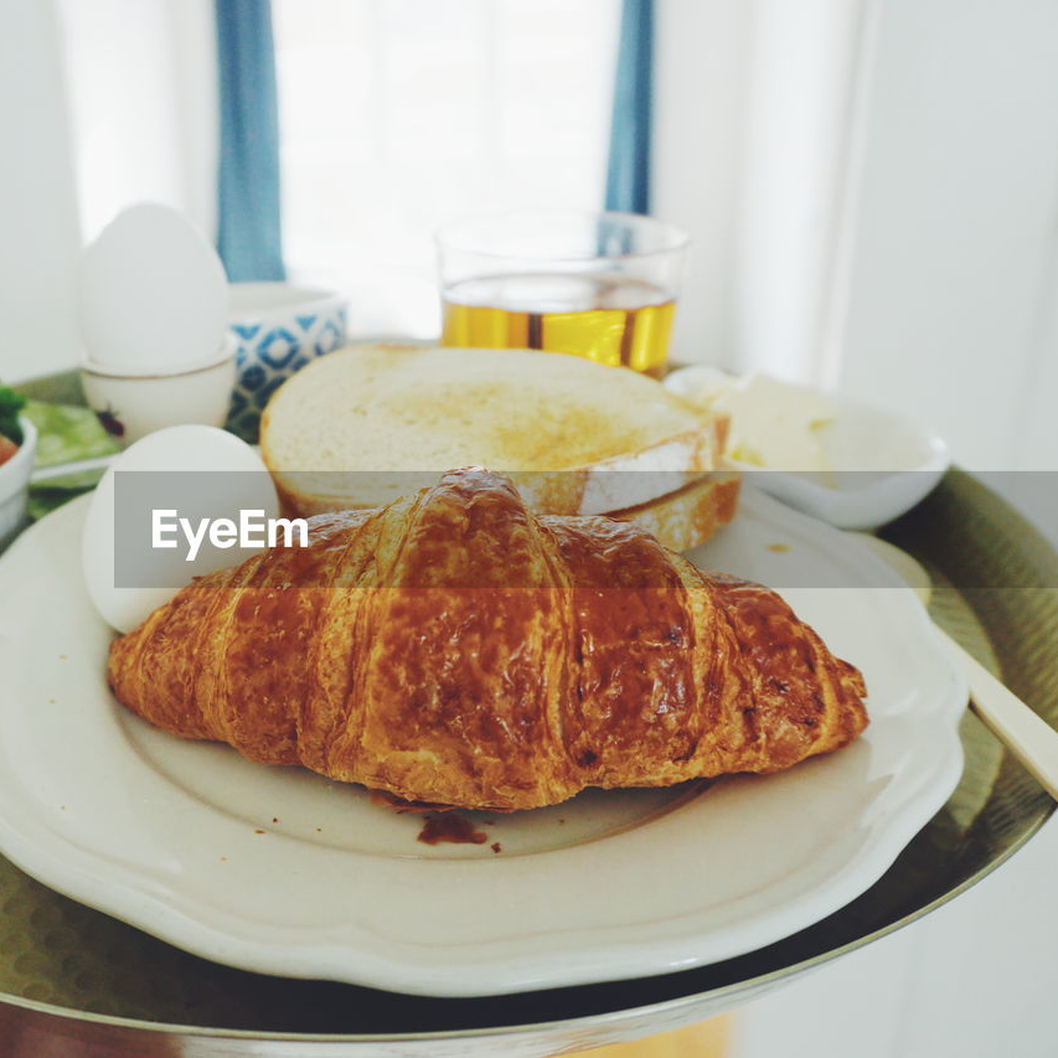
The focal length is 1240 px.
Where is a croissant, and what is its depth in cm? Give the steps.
Pixel: (491, 660)
Opposite edges: (115, 640), (858, 679)
Size in pixels = sqrt((858 - 115)**2 + (679 - 640)**2) = 744 px
Real size ~ 15.3 cm
Depth = focal length * real size / size in pixels = 1240 * 15.3 / 744 = 25.5 cm
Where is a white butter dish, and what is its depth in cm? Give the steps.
Pixel: (852, 459)
Opposite edges: (665, 383), (932, 488)
Size in pixels = sqrt((932 - 665)**2 + (488 - 383)**2) = 287 px
Real size ~ 9.1 cm
Depth = focal length * real size / size in pixels = 1240 * 9.1 / 287 = 39.3 cm
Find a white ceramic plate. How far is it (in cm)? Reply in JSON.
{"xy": [368, 860], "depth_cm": 24.1}
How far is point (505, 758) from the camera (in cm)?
24.8
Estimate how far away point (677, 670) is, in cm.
25.2
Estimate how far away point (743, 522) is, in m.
0.37
